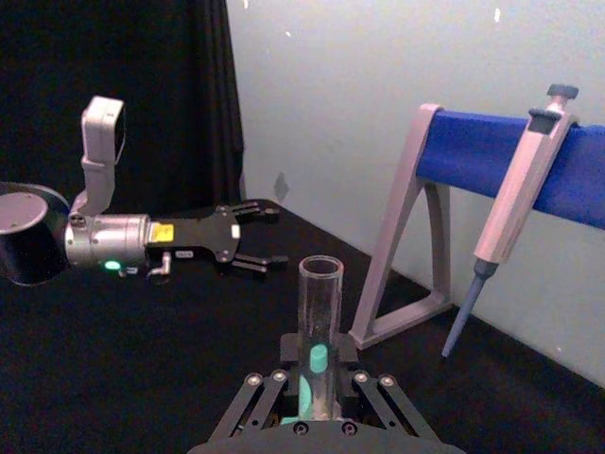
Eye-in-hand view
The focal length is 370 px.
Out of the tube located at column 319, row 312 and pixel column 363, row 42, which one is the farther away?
That would be pixel column 363, row 42.
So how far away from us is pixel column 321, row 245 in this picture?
Looks like 0.689 metres.
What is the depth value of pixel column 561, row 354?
0.413 metres from the camera.
